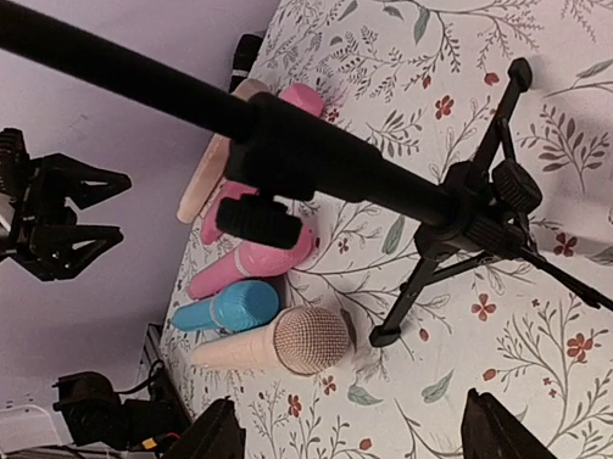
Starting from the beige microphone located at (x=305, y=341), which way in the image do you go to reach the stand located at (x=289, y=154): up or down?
up
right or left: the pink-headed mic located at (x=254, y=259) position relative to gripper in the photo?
left
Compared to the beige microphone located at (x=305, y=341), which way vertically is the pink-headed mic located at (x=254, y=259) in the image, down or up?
up
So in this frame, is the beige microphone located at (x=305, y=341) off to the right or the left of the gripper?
left
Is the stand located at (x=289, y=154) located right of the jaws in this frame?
nope
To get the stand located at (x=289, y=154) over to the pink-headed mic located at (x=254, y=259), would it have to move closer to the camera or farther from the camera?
farther
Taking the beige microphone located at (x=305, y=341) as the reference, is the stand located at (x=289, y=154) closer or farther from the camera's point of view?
closer
